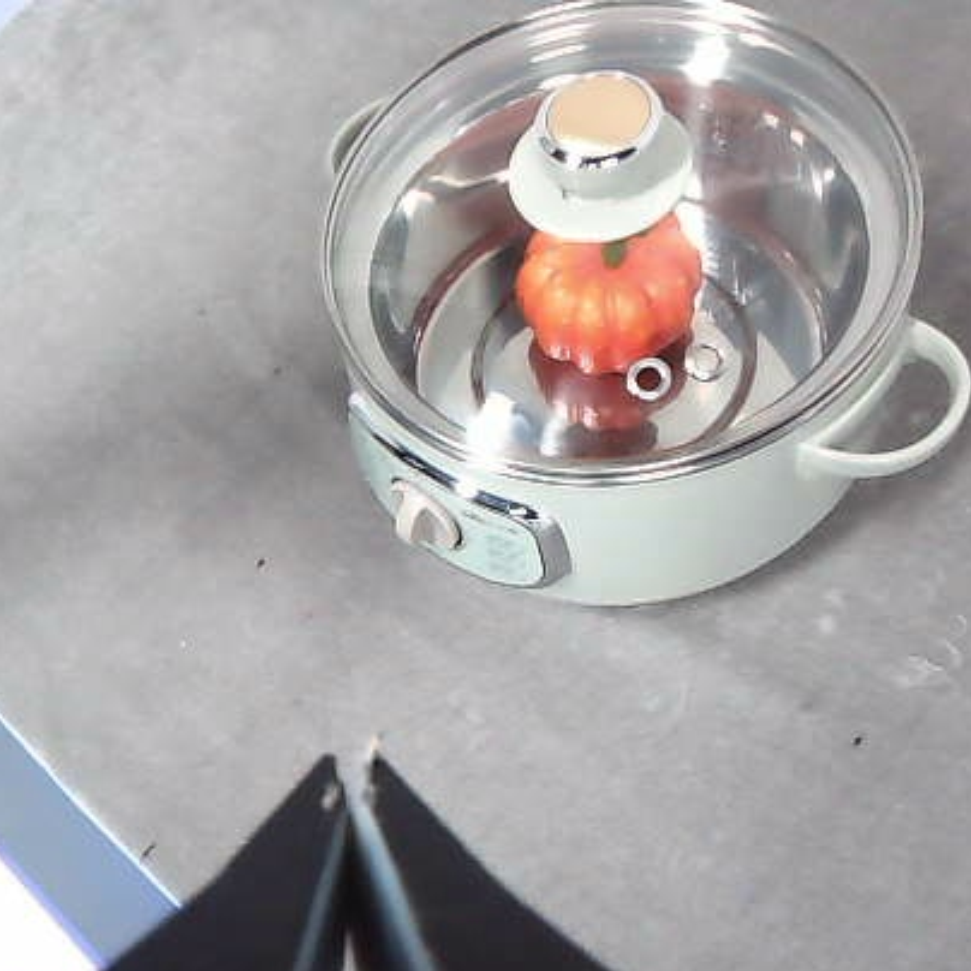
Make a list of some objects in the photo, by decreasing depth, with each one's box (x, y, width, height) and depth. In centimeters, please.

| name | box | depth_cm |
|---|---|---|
| white electric cooking pot | [322, 2, 649, 604] | 49.8 |
| orange toy pumpkin | [514, 214, 188, 159] | 47.9 |
| glass pot lid | [322, 2, 599, 479] | 47.1 |

